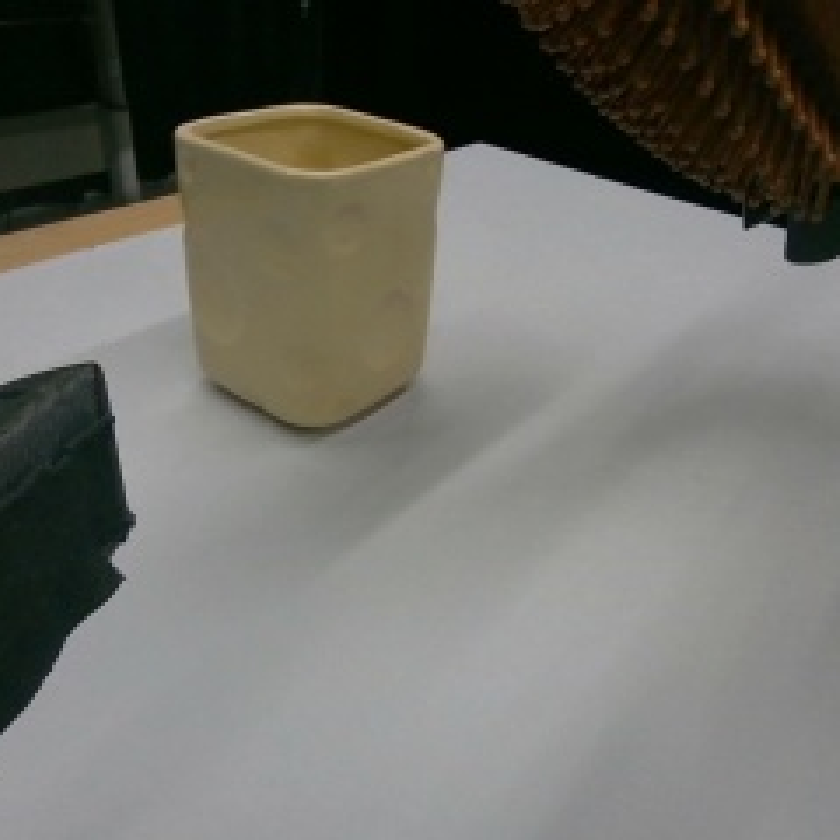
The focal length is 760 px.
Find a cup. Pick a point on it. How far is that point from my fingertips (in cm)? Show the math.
Where the fingertips would meet: pixel (474, 387), depth ≈ 10.8 cm
Cup: pixel (309, 180), depth ≈ 25.1 cm
Ahead = object depth - fingertip depth = 25.1 - 10.8 = 14.3 cm
Right of the fingertips ≈ -4.8 cm
Down from the fingertips ≈ -7.5 cm
Total distance = √(ahead² + right² + down²) = √(14.3² + (-4.8)² + (-7.5)²) = 16.8 cm
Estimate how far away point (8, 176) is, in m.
1.666
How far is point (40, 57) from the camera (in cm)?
186.1
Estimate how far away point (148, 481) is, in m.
0.286
